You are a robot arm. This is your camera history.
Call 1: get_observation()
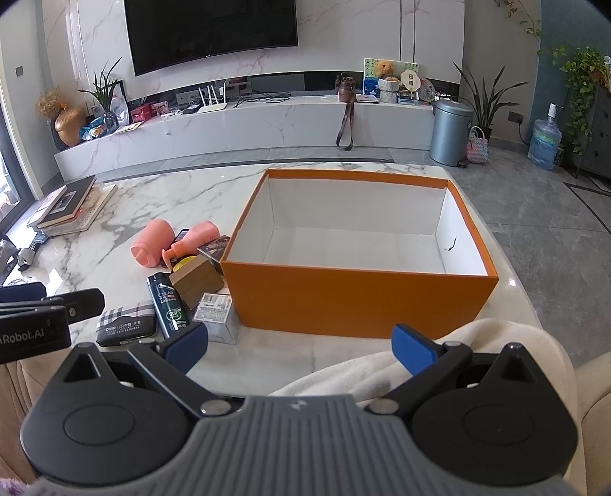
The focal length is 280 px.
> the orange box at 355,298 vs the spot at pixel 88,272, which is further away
Farther: the spot at pixel 88,272
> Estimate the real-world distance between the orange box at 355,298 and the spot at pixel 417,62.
200.9 cm or so.
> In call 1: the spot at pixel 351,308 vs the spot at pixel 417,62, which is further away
I'd go with the spot at pixel 417,62.
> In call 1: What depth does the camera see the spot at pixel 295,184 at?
44.4 cm, roughly.
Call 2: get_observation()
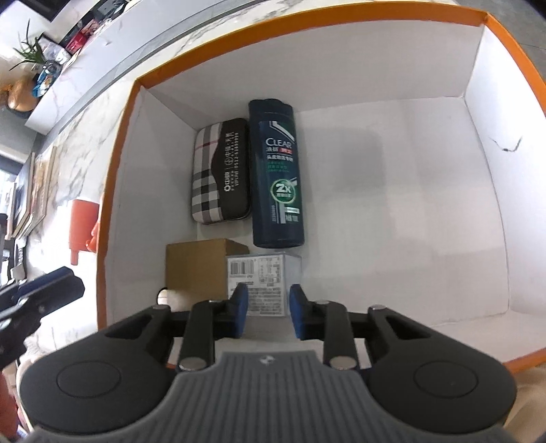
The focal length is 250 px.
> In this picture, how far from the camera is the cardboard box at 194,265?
Approximately 18.8 cm.
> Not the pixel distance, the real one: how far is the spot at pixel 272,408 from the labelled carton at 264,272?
I get 11.3 cm.
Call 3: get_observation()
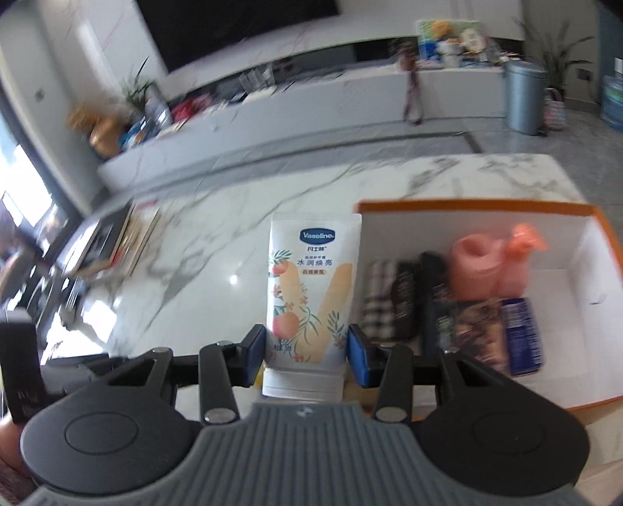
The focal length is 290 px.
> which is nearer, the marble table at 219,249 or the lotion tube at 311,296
The lotion tube, it seems.
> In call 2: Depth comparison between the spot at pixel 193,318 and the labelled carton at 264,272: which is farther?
The more distant is the labelled carton at 264,272.
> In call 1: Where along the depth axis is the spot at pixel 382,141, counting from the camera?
I'd estimate 174.1 cm.
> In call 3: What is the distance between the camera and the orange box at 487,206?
Roughly 25.4 cm.
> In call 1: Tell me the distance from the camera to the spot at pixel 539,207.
It's roughly 123.4 cm from the lens.
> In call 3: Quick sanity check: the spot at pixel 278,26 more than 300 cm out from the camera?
Nope.
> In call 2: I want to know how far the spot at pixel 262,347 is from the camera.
Estimated at 20.1 cm.
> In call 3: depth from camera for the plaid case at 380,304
Somewhere near 31.7 cm.
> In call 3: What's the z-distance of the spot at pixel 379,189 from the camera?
Looks like 48.8 cm.
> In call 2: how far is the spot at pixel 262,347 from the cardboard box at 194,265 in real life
I'd say 9.0 cm.
